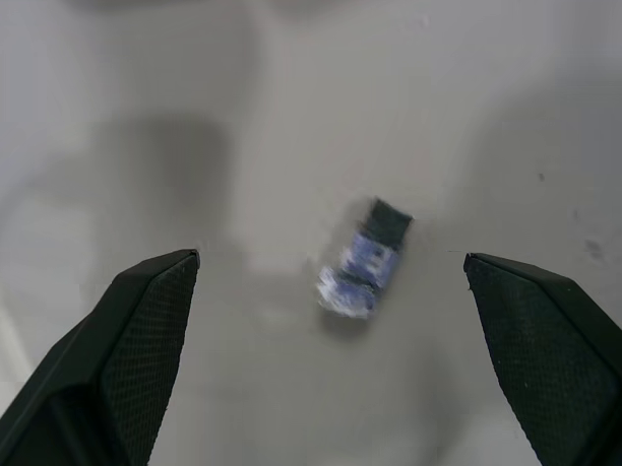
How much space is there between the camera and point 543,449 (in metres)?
0.071

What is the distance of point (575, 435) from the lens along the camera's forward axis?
0.064 meters

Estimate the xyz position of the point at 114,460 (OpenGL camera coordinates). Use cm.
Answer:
(-3.2, -3.7, -6.3)

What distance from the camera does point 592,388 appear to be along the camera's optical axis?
0.062 m

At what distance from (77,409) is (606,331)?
8.2 centimetres

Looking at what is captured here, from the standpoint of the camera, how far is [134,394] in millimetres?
65

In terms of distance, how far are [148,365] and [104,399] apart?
1.4 cm

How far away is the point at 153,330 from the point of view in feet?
0.243

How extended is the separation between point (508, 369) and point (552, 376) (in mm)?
13

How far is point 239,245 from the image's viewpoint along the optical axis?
18.2cm

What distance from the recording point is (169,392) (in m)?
0.082

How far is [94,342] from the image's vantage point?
0.061m

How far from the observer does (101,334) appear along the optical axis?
62 millimetres

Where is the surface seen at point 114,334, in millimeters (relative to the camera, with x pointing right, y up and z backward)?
(-31, -16, -62)

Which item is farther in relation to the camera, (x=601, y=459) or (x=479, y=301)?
(x=479, y=301)

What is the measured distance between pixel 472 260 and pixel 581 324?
1.39 inches

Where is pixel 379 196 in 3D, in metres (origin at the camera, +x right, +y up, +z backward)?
(0.027, 0.015, -0.161)

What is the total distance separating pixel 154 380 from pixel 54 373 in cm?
2.0

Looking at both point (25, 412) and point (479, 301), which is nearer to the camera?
point (25, 412)
